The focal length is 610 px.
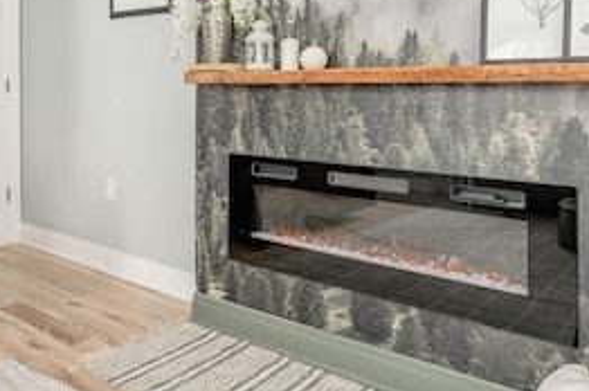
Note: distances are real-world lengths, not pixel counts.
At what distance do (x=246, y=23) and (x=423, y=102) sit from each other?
881 mm

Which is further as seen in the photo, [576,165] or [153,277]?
[153,277]

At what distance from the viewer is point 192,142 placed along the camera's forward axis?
10.6ft

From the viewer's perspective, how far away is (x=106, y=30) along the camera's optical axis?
11.5 feet

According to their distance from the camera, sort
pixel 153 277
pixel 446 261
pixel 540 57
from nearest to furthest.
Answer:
1. pixel 540 57
2. pixel 446 261
3. pixel 153 277

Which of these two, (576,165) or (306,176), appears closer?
(576,165)

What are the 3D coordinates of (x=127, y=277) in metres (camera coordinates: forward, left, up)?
(3.64, 1.01, -0.47)

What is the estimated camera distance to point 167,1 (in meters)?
3.15

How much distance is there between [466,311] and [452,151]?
1.83ft

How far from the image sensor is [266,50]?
2.58 m

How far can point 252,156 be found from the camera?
9.18 feet

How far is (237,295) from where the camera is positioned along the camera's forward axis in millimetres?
2946

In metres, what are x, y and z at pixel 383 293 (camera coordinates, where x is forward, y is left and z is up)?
(2.54, -0.31, -0.35)

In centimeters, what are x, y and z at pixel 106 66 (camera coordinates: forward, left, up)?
(354, 116, 79)

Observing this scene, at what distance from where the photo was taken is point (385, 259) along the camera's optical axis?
2.56 m

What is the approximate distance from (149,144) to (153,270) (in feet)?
2.33

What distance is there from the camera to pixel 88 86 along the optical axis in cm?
366

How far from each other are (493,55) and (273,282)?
4.42 feet

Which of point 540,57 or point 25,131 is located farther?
point 25,131

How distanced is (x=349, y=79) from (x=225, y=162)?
826 mm

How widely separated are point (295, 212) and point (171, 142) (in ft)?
3.06

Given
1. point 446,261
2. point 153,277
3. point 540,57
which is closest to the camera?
point 540,57

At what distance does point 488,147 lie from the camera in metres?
2.17
